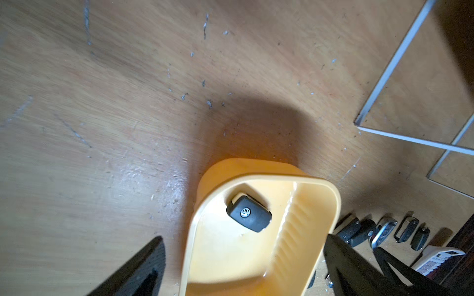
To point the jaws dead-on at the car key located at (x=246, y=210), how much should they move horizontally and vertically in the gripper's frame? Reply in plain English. To line the gripper up with the car key located at (x=246, y=210) in its own frame, it should move 4 millimeters to the right and 69 millimeters down.
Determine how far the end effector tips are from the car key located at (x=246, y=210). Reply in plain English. roughly 115 millimeters
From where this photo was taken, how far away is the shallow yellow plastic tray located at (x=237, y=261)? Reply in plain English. The shallow yellow plastic tray located at (x=237, y=261) sits about 265 millimeters away.
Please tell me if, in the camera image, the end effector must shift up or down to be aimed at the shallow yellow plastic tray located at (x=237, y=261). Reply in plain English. Should be down.
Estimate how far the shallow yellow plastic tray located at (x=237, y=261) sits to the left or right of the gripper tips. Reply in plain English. Just about 8 millimeters to the left.
